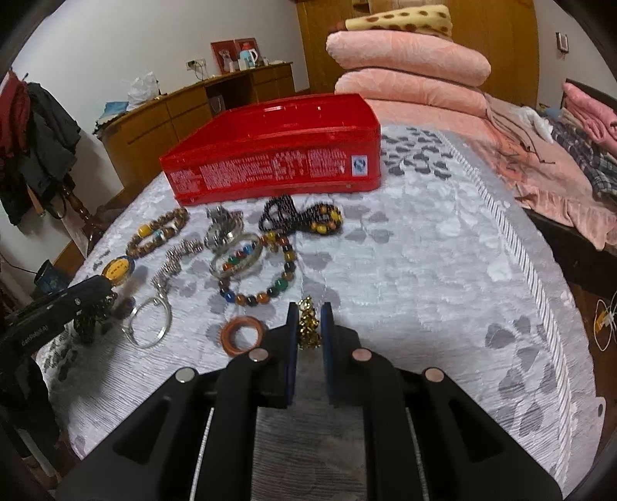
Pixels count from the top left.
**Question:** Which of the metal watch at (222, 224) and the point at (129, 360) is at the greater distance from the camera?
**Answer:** The metal watch at (222, 224).

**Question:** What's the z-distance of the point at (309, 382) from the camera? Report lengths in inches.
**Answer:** Approx. 4.6 inches.

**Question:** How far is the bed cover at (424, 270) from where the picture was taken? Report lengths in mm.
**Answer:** Approx. 156 millimeters.

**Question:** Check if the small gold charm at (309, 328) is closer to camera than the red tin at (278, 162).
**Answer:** Yes.

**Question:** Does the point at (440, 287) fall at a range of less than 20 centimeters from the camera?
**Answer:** Yes.

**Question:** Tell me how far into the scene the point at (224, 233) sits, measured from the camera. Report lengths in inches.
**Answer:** Approx. 7.9 inches.

